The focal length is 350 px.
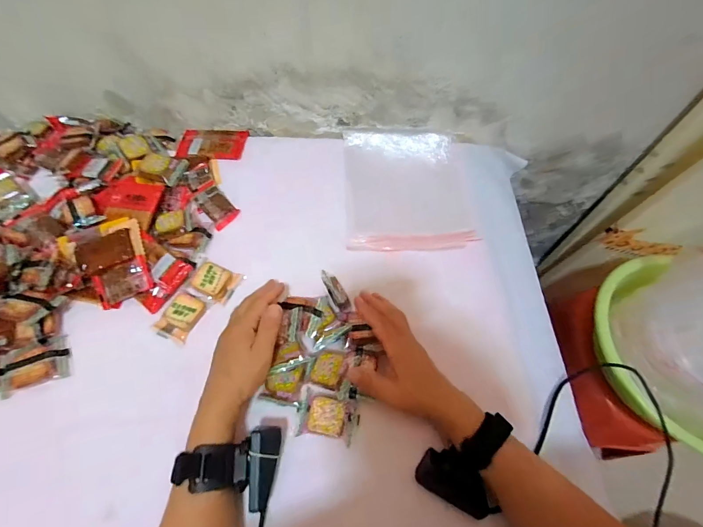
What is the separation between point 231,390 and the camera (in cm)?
34.0

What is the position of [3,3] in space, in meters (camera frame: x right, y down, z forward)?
(-0.481, -0.360, 0.472)

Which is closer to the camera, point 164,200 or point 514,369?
point 514,369

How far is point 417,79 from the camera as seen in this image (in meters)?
0.53

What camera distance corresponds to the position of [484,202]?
527 millimetres

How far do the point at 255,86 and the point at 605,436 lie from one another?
871 millimetres

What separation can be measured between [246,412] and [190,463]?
0.290 ft

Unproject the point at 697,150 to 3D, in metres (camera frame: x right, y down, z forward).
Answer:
(0.542, -0.179, 0.551)

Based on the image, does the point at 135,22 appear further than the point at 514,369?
Yes

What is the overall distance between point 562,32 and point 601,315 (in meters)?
0.47

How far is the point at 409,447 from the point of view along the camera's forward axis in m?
0.38

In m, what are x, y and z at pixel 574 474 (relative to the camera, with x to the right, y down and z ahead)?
(0.250, 0.236, 0.397)

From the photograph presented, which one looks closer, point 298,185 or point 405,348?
point 405,348

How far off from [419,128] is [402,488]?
1.683ft

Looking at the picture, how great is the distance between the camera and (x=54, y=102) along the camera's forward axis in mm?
555

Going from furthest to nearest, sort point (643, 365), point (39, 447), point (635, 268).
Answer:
1. point (635, 268)
2. point (643, 365)
3. point (39, 447)

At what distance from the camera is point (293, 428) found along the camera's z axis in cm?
38.3

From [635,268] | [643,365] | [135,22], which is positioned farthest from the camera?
[635,268]

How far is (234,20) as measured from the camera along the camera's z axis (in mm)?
504

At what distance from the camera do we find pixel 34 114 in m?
0.56

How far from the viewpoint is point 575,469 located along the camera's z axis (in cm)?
40.0

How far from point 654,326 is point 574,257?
28.0 centimetres

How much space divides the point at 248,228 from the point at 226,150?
0.14 m
